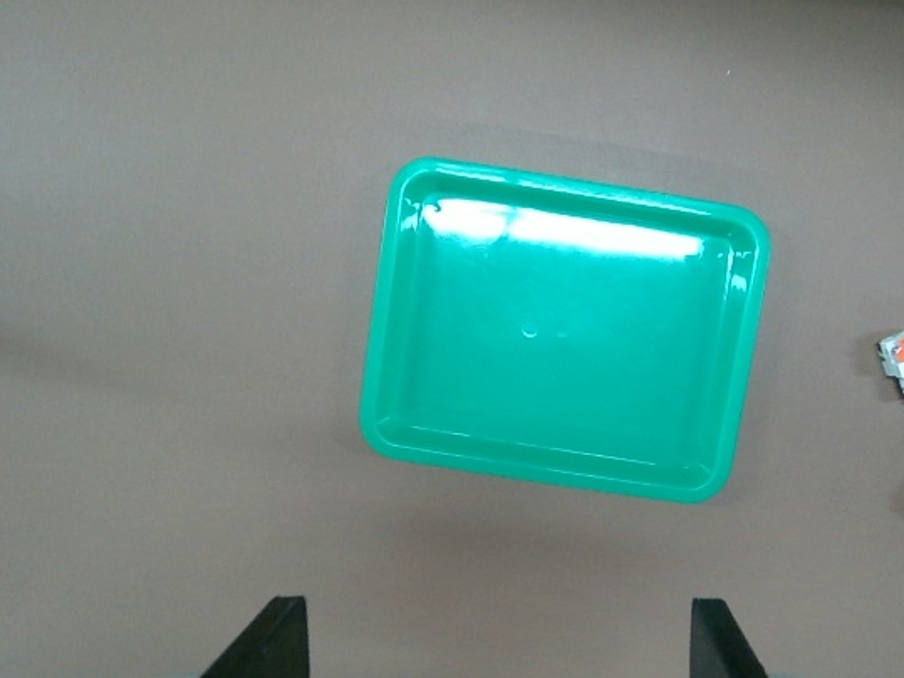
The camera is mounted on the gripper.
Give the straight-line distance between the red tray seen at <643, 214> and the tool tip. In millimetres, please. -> Not in frame.
